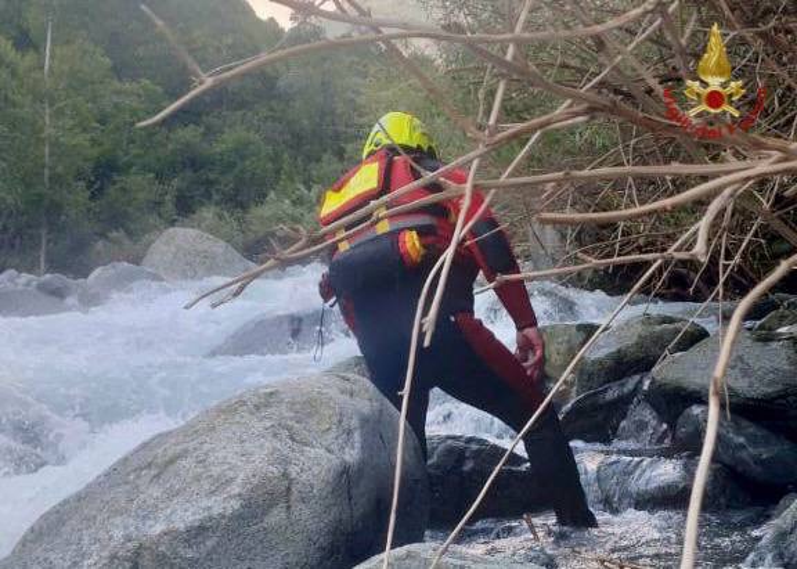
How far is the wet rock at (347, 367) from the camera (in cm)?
745.1
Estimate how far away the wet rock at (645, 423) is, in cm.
642.6
